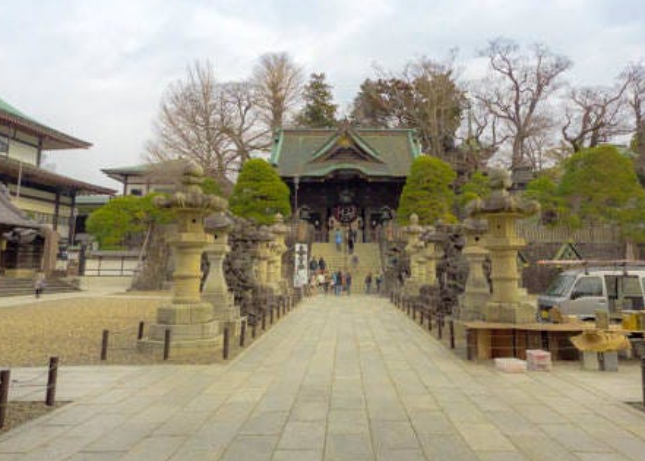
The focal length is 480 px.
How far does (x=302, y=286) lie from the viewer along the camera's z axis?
2362 cm

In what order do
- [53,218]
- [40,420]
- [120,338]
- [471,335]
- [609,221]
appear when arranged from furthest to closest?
1. [53,218]
2. [609,221]
3. [120,338]
4. [471,335]
5. [40,420]

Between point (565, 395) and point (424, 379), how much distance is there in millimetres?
2016

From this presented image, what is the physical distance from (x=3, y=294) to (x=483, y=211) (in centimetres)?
2444

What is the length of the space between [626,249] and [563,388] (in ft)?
71.6

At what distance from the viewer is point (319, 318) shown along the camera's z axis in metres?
15.8

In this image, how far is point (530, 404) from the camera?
628cm

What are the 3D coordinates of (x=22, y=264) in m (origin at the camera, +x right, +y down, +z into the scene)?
(-18.35, 1.93, 30.61)

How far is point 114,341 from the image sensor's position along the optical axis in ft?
36.6

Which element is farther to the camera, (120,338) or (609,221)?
(609,221)

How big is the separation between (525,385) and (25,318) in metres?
15.1

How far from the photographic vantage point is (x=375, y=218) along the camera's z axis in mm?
37814

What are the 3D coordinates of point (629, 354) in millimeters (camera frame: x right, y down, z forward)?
(6267, 2501, 9587)

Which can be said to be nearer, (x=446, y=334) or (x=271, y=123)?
(x=446, y=334)

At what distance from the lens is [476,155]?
42.4 m

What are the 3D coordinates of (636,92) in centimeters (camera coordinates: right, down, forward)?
(2629, -1148, 3744)

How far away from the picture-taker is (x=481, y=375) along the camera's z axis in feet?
25.9

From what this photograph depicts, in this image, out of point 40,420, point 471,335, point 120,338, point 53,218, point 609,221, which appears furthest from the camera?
point 53,218

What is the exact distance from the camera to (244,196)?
2818 cm

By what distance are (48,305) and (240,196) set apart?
450 inches

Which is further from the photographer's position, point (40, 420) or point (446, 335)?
point (446, 335)

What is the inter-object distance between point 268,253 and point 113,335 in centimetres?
768

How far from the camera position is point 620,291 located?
11.1m
